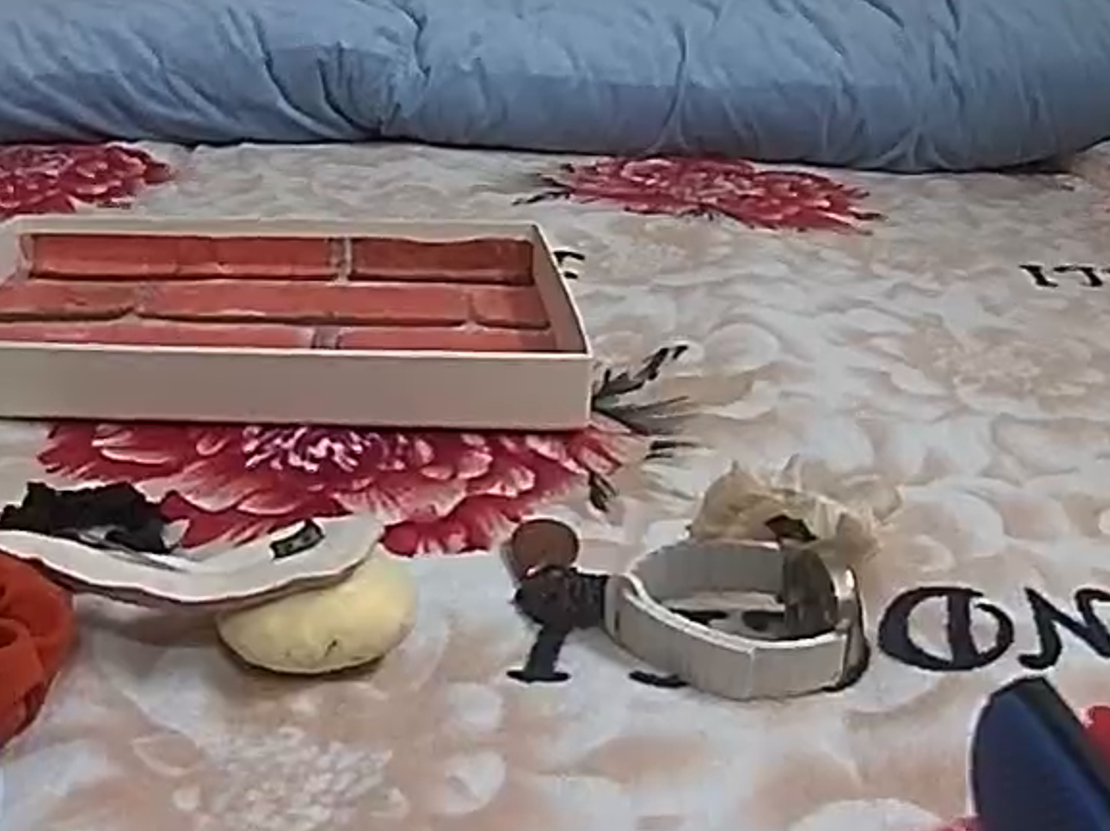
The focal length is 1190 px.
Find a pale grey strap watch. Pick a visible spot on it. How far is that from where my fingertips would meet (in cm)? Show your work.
Where the fingertips would meet: at (487, 665), depth ≈ 12.9 cm
Pale grey strap watch: at (778, 643), depth ≈ 33.4 cm
Ahead = object depth − fingertip depth = 33.4 − 12.9 = 20.5 cm
Right of the fingertips ≈ 8.7 cm
Down from the fingertips ≈ 5.3 cm
Distance = √(ahead² + right² + down²) = √(20.5² + 8.7² + 5.3²) = 22.9 cm
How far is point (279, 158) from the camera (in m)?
1.050
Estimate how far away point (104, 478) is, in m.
0.459
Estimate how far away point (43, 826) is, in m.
0.259
